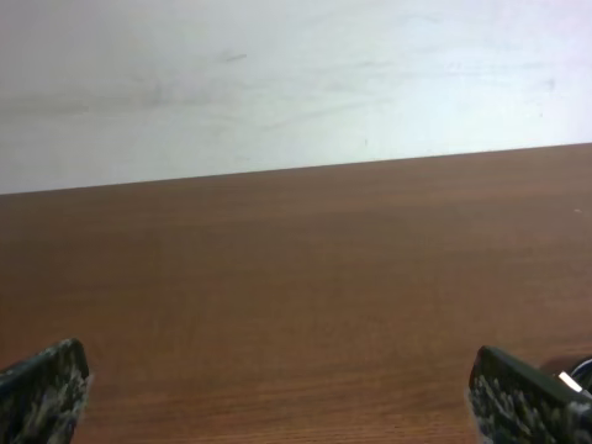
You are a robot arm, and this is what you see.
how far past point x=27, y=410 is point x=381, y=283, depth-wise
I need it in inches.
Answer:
~12.0 inches
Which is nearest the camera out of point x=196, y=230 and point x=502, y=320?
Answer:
Point x=502, y=320
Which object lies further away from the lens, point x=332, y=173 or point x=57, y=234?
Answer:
Point x=332, y=173
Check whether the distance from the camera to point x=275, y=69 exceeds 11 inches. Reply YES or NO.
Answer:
YES
